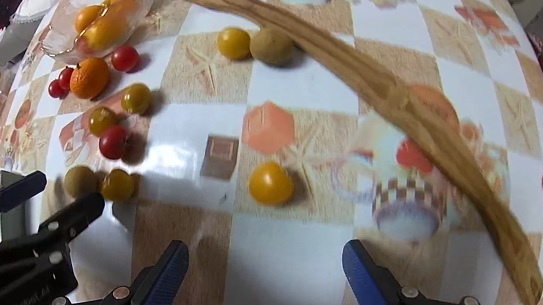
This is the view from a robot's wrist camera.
(1) From this vantage point, how far off is the longan? A rough figure will do.
Solution: About 0.12 metres
(2) Tell me if the yellow tomato would slide into a 0.06 metres opening without touching the sides. Return a boolean.
Solution: True
(3) Roughly how far is the yellow tomato seen at (271, 183) from the long curved wooden stick seen at (368, 79) in the actual scene? A rough figure will do.
Solution: About 0.08 metres
